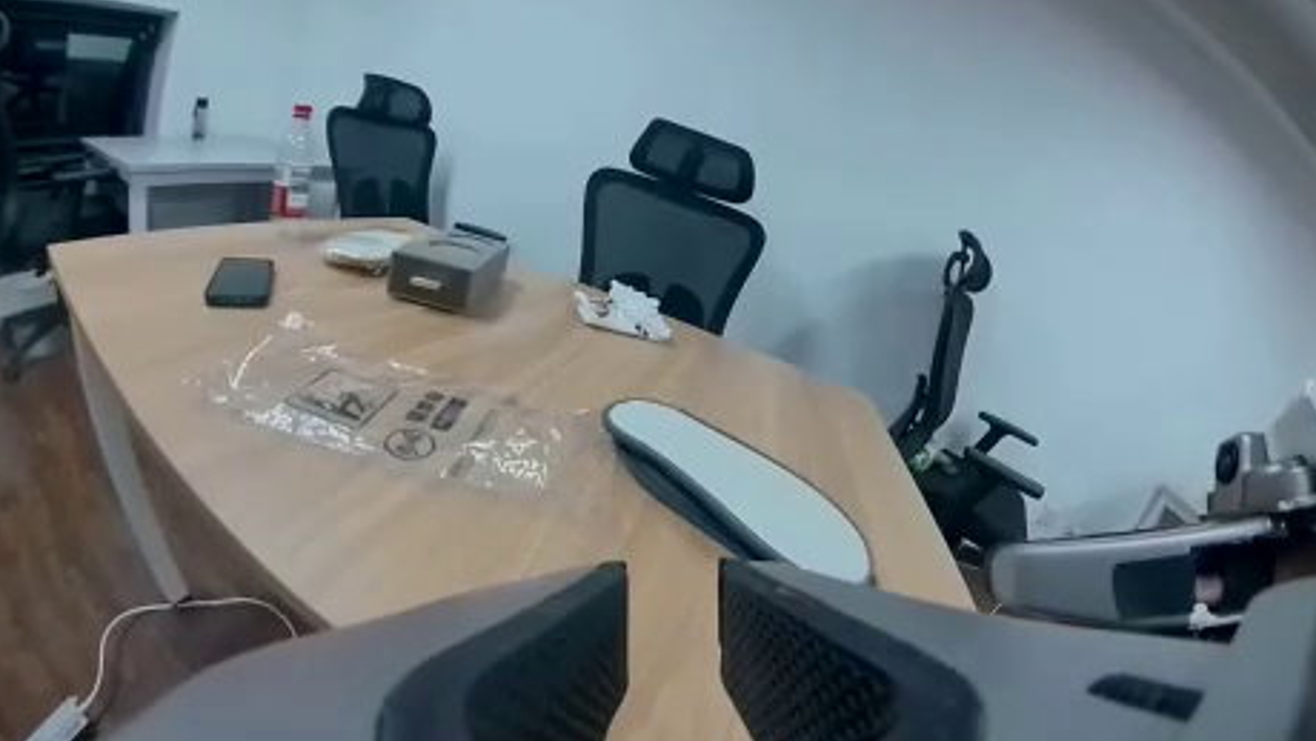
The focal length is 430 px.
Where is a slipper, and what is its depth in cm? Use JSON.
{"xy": [736, 484], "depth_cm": 34.7}
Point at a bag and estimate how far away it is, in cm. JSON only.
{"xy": [359, 404], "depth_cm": 32.2}
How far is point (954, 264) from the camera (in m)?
1.293
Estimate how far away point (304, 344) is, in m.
0.364
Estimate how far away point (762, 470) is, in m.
0.378
